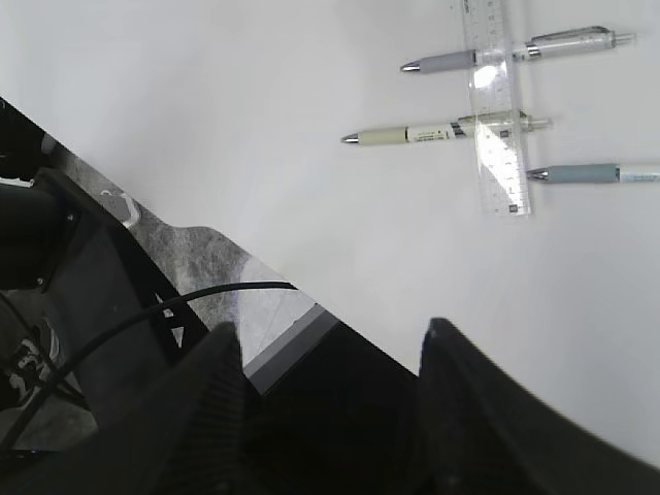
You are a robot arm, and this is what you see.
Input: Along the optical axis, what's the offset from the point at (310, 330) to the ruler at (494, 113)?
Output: About -528 mm
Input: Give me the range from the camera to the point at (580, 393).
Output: About 321 mm
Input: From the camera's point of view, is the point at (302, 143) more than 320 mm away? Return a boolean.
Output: True
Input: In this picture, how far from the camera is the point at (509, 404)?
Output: About 81 mm
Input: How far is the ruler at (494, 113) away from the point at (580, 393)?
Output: About 188 mm
